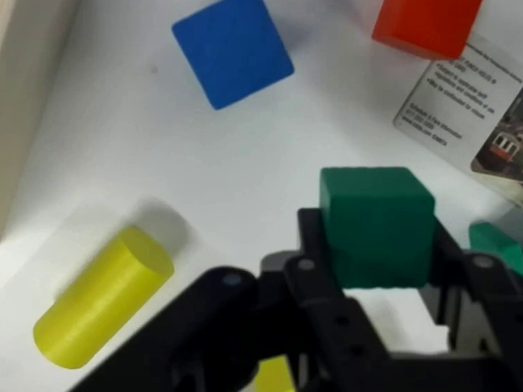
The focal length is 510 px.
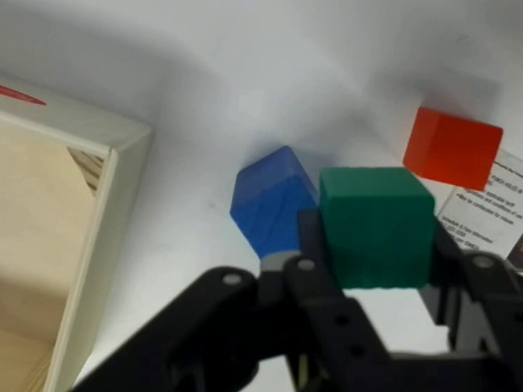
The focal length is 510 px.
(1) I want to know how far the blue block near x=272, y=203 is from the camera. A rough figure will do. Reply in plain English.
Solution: The depth is 19 centimeters.
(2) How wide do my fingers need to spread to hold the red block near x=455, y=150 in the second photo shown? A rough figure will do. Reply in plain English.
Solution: 4 centimeters or so.
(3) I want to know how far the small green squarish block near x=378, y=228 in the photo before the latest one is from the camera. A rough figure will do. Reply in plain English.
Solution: The depth is 14 centimeters.
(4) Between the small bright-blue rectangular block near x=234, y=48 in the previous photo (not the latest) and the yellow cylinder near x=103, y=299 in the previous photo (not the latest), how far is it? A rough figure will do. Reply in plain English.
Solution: 12 centimeters or so.
